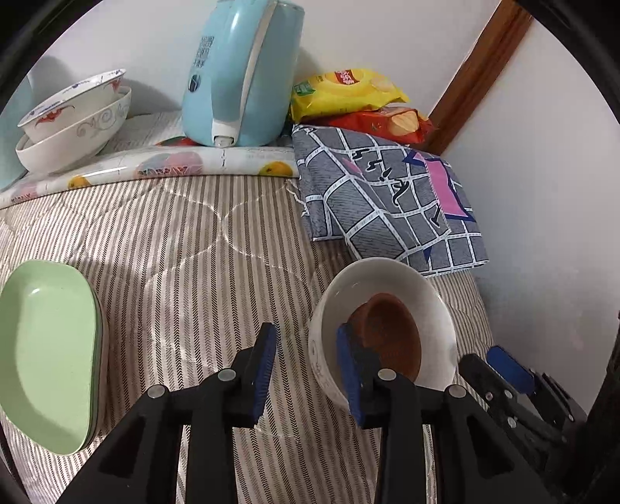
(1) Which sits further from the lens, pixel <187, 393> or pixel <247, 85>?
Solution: pixel <247, 85>
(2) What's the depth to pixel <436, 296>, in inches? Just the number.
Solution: 7.0
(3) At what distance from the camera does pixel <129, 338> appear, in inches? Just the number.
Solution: 5.6
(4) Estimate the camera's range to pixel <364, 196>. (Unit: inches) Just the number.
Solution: 7.7
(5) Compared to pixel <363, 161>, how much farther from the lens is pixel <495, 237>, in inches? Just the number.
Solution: 4.5
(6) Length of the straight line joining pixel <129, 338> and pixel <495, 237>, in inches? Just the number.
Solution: 22.2
